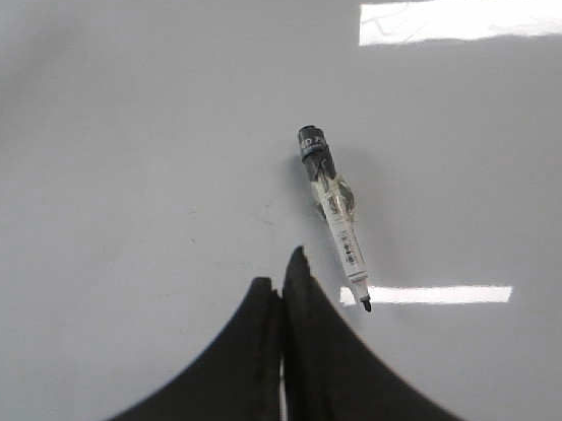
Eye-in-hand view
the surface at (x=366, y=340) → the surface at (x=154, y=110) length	23.8 cm
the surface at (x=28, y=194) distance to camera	38.5 cm
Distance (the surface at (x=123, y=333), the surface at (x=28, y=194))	13.1 cm
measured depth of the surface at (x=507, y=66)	38.8 cm
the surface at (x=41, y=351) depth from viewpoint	36.1 cm
